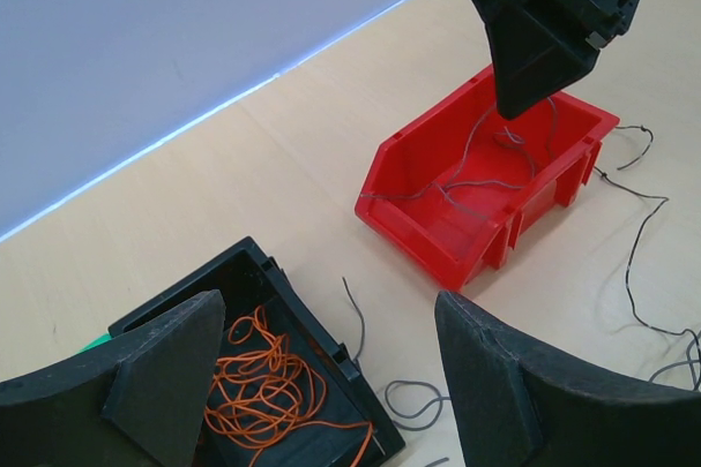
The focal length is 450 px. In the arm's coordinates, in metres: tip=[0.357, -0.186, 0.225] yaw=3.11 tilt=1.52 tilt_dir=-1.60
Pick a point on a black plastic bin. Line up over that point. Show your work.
Black plastic bin: pixel (315, 453)
Where the gripper would land: (387, 426)
Gap right in the image ≈ -0.056 m
Gap up in the image ≈ -0.005 m
Image right, in the arm's axes = (cos(yaw), sin(yaw)) = (cos(3.11), sin(3.11)) = (-1.000, 0.032)
Image up, in the arm's axes = (-sin(yaw), cos(yaw)) = (-0.032, -1.000)
Move = gap right × image right + gap up × image up = -0.056 × (-1.000, 0.032) + (-0.005) × (-0.032, -1.000) = (0.056, 0.003) m
Goal = tip + move = (0.357, -0.186) + (0.056, 0.003) = (0.413, -0.183) m
Length of the move = √(0.056² + 0.003²) = 0.056 m
Lined up before the move (within 0.02 m)? 0.056 ≥ 0.02, so no
